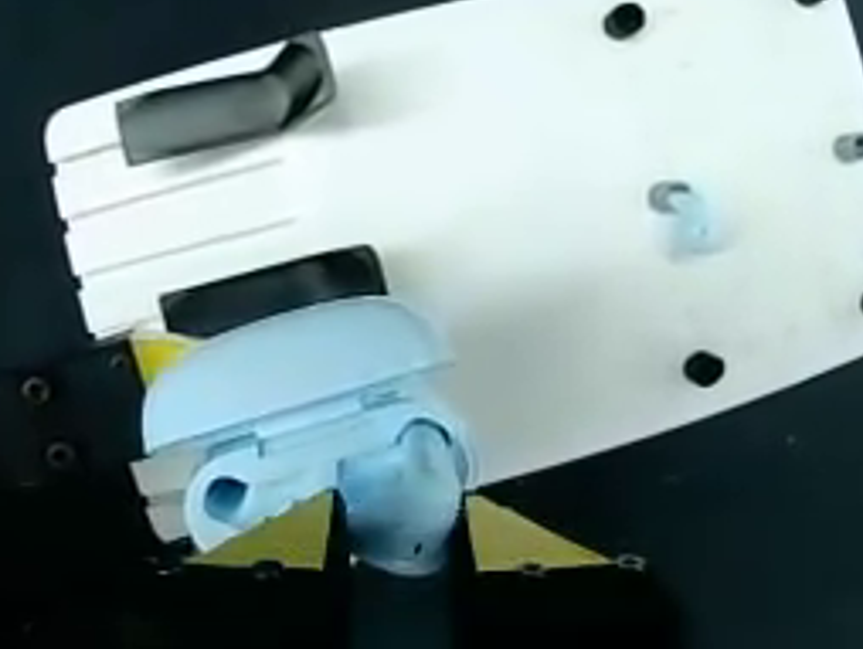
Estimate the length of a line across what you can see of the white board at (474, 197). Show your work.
Actual size ≈ 15.8 cm
Edge pixels: (432, 7), (536, 468)
Size in pixels = √((536 - 432)² + (468 - 7)²) = 473 px
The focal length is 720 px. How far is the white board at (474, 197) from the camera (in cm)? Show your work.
Distance = focal length · actual size / size in pixels = 720 · 15.8 / 473 = 24.1 cm
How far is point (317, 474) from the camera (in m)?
0.108
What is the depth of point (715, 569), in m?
0.243
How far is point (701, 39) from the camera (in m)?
0.229
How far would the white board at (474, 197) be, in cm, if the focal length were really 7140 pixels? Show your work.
Distance = focal length · actual size / size in pixels = 7140 · 15.8 / 473 = 238.5 cm
